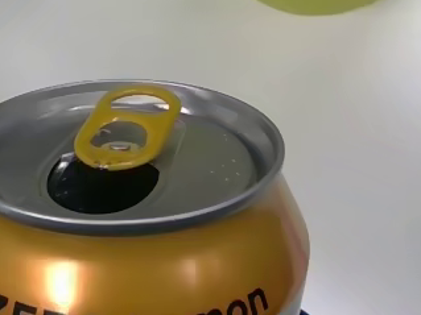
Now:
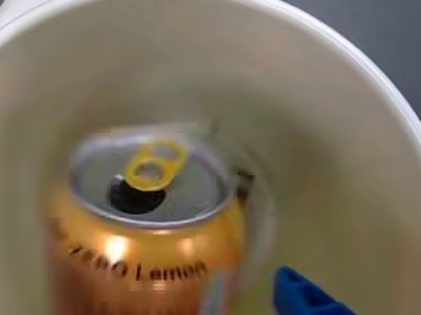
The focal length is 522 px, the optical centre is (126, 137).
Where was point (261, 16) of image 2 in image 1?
out of view
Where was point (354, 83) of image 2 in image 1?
out of view
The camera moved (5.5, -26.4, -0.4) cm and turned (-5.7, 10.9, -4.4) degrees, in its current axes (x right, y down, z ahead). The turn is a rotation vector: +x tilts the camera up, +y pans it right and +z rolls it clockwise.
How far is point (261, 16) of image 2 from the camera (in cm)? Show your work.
Match in image 1: out of view, so can't triangulate
Depth by eye ≈ 19.3 cm
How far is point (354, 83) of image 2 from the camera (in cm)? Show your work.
Match in image 1: out of view, so can't triangulate
Depth by eye ≈ 19.6 cm
